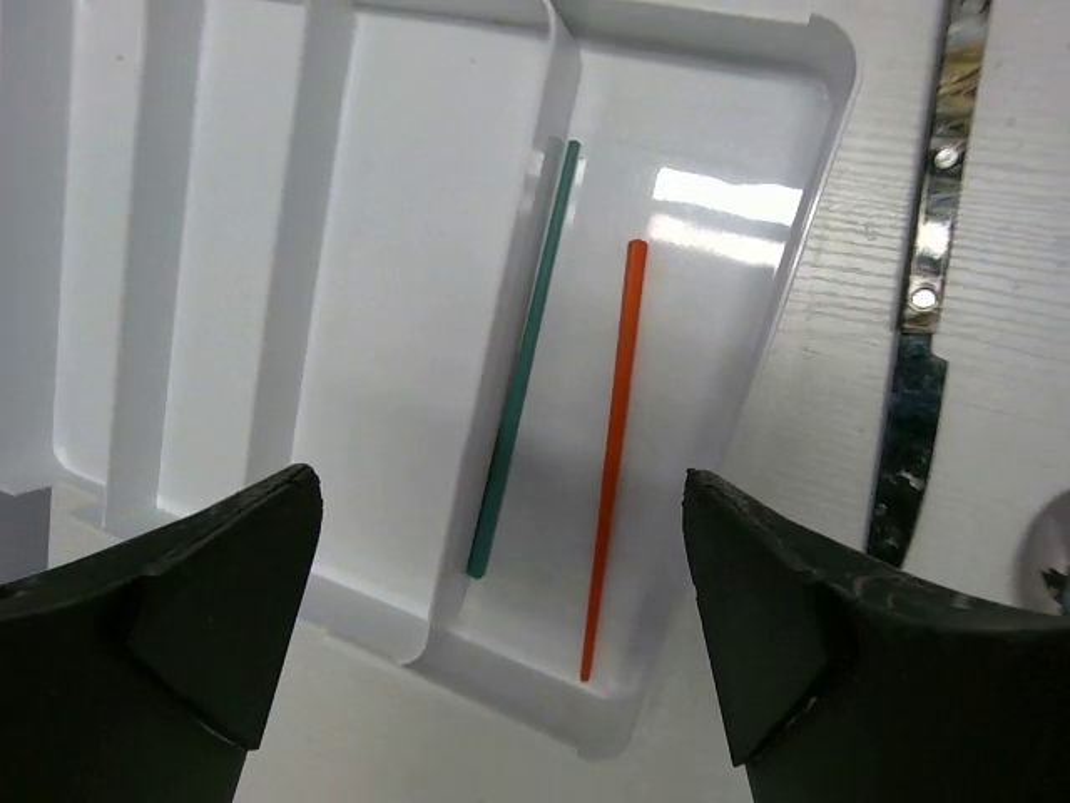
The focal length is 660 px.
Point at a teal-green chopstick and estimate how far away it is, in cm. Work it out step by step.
Position in the image: (525, 360)
Endpoints: (474, 578), (573, 141)
Apparent size = √((573 - 474)² + (578 - 141)²) = 448 px
True size ≈ 19.0 cm
Depth = focal length · true size / apparent size = 660 · 19.0 / 448 = 28.0 cm
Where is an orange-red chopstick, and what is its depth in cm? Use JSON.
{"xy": [614, 460], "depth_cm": 27.0}
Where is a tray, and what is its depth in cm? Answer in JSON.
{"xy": [420, 102], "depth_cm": 27.1}
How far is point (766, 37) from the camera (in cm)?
21.3
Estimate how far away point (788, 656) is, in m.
0.089
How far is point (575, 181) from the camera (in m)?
0.257
